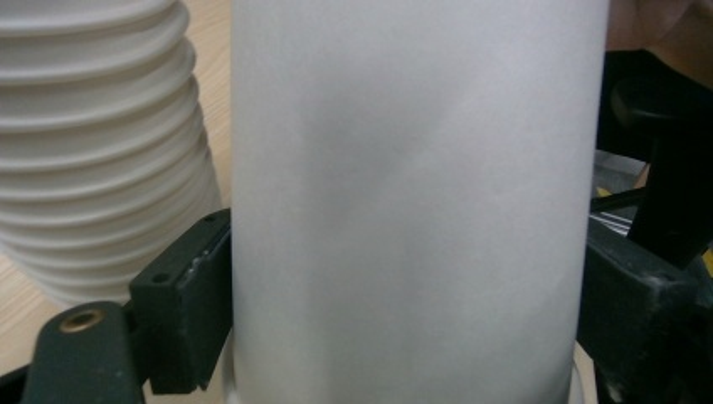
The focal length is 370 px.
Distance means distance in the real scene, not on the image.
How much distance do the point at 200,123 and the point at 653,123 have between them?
1.139ft

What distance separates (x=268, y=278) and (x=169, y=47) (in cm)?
8.6

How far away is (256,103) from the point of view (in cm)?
6.3

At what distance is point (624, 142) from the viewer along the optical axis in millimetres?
1348

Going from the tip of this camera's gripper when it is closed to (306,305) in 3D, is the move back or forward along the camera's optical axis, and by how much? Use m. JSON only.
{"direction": "back", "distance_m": 0.049}

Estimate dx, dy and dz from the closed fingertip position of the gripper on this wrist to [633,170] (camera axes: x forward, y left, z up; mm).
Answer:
(1366, -1130, 131)

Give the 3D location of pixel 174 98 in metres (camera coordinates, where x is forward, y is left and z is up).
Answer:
(0.124, 0.062, 0.035)

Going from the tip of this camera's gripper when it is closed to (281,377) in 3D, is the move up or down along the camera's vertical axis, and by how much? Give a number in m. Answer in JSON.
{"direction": "down", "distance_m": 0.027}

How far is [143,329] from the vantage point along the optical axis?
66mm

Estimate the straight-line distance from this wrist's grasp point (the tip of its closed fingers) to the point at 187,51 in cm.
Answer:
9.1

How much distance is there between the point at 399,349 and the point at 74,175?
0.110 m

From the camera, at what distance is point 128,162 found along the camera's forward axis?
0.385ft

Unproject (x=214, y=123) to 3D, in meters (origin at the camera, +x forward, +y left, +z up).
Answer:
(0.292, 0.113, 0.062)

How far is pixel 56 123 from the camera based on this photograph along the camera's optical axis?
96 mm

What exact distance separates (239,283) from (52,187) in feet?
0.259

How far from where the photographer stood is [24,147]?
9.9 centimetres

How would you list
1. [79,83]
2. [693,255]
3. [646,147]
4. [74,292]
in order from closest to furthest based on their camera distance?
1. [79,83]
2. [74,292]
3. [693,255]
4. [646,147]

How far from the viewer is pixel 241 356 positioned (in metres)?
0.078

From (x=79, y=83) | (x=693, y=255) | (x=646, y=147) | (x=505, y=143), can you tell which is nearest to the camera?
(x=505, y=143)

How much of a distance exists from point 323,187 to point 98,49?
79 millimetres

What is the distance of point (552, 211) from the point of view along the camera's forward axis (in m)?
0.061

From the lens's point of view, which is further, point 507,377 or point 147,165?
point 147,165

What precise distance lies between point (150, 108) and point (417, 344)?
107 millimetres

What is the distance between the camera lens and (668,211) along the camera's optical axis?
365 mm

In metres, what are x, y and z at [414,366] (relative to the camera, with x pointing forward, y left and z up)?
(0.062, -0.010, -0.028)

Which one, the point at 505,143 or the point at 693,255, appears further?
the point at 693,255

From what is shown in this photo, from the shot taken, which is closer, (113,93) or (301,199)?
(301,199)
